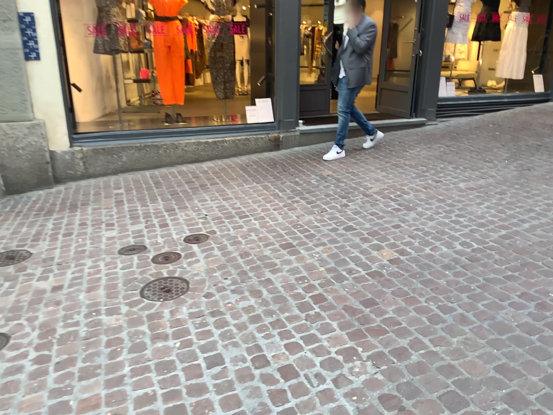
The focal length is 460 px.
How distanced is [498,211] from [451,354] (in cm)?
188

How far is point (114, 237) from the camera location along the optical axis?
11.7 ft

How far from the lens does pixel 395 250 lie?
120 inches

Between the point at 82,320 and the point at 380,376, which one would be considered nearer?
the point at 380,376

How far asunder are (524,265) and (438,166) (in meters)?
2.16

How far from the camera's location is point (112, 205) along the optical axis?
428 cm

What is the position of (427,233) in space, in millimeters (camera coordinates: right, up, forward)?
(1118, -184, 3283)

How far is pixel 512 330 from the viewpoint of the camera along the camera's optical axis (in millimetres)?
2172

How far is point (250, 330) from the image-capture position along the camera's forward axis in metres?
2.31

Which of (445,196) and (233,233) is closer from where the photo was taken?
(233,233)

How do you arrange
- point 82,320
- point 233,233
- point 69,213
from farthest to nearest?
point 69,213 → point 233,233 → point 82,320

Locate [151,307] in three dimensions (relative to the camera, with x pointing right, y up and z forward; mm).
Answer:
(-679, -558, 2578)

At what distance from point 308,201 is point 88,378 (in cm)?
248

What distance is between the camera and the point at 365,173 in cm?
473

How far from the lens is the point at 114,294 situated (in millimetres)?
2744

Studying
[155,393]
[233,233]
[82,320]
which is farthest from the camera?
[233,233]

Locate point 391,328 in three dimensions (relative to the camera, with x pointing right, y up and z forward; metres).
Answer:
(0.59, -0.60, 2.26)

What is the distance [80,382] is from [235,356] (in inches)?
27.1

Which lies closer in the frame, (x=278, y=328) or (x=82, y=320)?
(x=278, y=328)

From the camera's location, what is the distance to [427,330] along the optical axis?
222cm

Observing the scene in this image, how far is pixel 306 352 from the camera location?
6.98 feet

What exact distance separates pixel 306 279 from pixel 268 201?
1480 millimetres

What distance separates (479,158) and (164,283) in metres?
3.72
